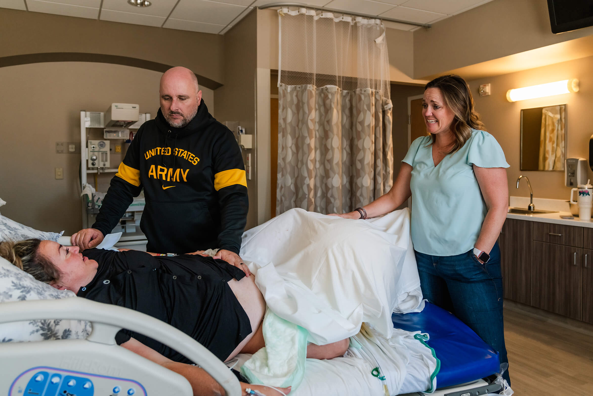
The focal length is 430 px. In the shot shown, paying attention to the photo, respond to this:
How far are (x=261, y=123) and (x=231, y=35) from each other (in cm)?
104

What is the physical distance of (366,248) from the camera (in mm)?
1587

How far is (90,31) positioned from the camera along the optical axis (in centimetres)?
373

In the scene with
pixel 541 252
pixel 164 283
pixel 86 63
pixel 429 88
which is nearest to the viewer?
pixel 164 283

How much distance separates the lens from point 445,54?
3740 mm

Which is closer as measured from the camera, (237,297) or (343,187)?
(237,297)

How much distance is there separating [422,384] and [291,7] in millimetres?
2892

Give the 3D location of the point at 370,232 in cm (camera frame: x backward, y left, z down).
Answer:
(-168, -28, 13)

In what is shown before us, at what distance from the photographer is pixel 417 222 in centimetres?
183

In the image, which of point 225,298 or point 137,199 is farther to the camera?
point 137,199

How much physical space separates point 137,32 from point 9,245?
3138 millimetres

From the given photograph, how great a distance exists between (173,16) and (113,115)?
1.00 meters

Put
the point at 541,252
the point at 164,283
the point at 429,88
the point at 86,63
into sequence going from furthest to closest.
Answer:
the point at 86,63 > the point at 541,252 > the point at 429,88 > the point at 164,283

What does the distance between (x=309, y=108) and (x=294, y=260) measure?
2010 millimetres

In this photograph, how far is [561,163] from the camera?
3461 mm

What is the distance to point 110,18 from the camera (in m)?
3.68

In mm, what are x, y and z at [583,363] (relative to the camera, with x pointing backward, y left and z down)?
(-2529, -1676, 966)

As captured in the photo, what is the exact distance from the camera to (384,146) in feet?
12.4

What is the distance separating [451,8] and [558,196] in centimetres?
175

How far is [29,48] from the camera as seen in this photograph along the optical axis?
357 cm

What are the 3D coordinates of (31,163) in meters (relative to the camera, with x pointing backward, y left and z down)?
(-3.95, 2.41, -0.31)

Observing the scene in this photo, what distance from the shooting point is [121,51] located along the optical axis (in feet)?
12.7
